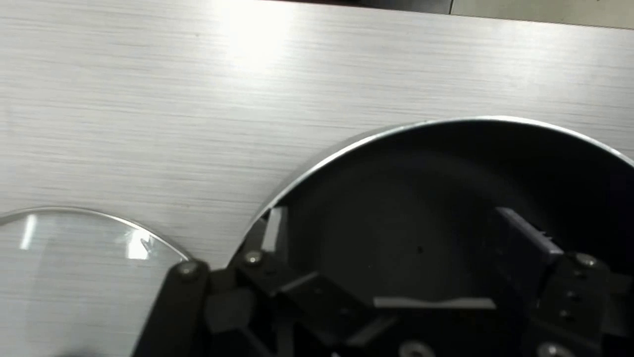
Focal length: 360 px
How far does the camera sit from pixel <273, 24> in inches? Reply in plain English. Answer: From where the picture was taken, pixel <273, 24> is about 9.9 inches away.
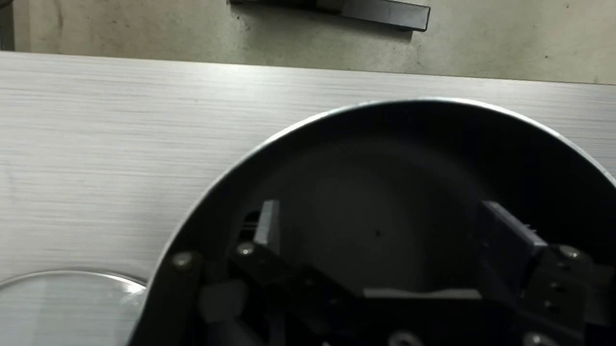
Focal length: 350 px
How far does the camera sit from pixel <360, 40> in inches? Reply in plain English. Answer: From where the picture was taken, pixel <360, 40> is about 45.8 inches away.
